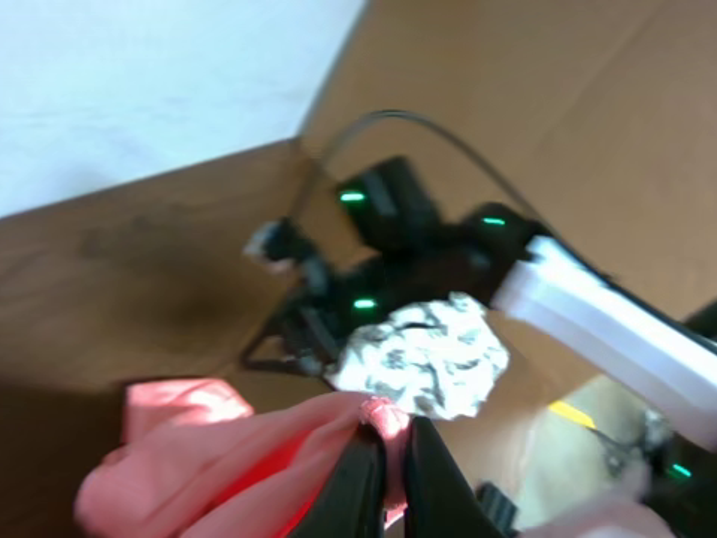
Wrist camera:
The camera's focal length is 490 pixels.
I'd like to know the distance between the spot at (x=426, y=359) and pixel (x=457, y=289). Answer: 43.3 centimeters.
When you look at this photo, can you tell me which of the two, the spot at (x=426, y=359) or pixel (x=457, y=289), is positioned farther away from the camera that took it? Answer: The spot at (x=426, y=359).
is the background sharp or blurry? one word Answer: Blurry
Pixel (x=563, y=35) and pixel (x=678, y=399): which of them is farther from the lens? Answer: Pixel (x=563, y=35).
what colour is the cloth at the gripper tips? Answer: It's pink.
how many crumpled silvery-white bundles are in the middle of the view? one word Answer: One
